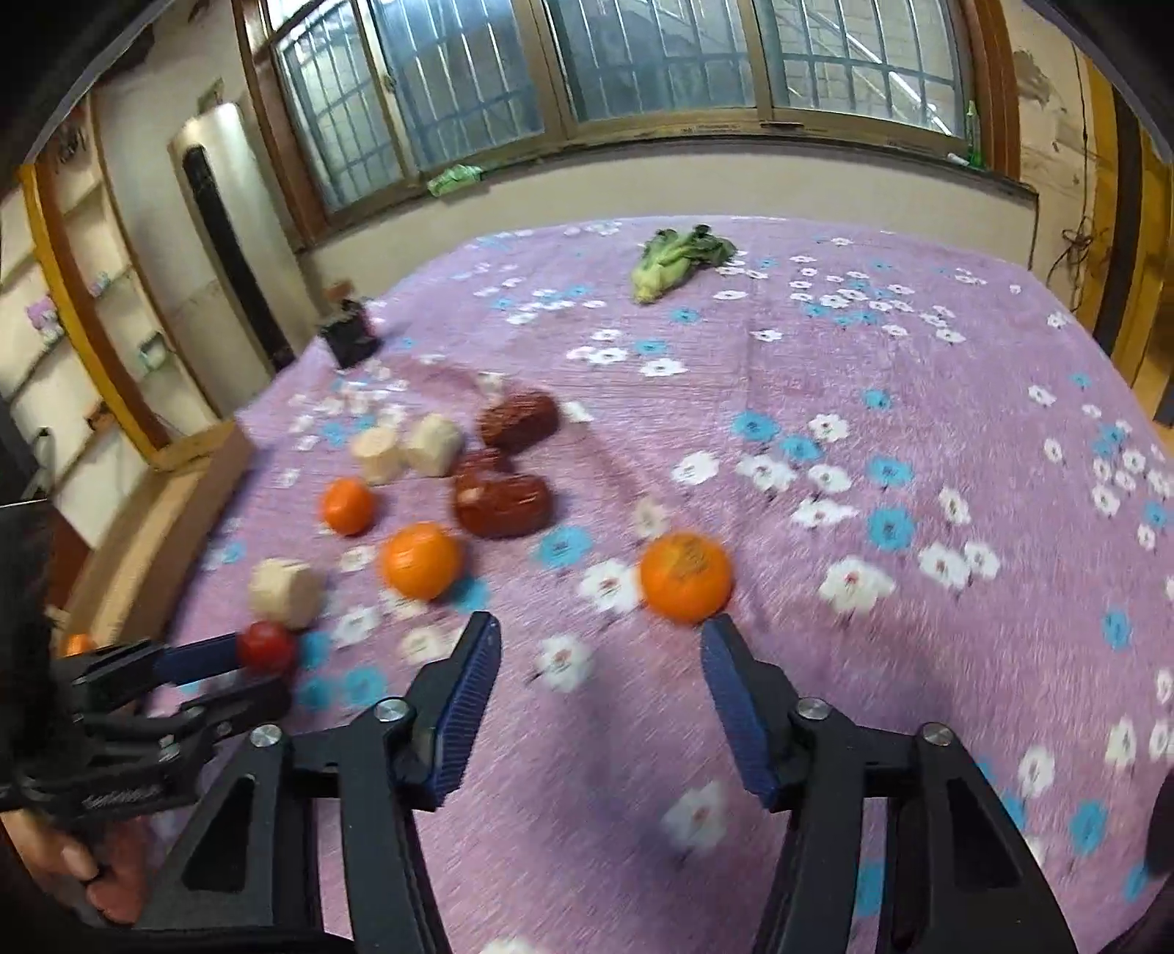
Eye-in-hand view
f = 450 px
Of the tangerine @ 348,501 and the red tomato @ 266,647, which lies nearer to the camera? The red tomato
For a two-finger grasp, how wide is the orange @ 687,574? 3.2 centimetres
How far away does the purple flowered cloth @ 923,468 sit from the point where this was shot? 17.8 centimetres
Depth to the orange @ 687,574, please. 14.4 centimetres
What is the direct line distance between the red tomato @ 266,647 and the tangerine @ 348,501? 9.0 centimetres
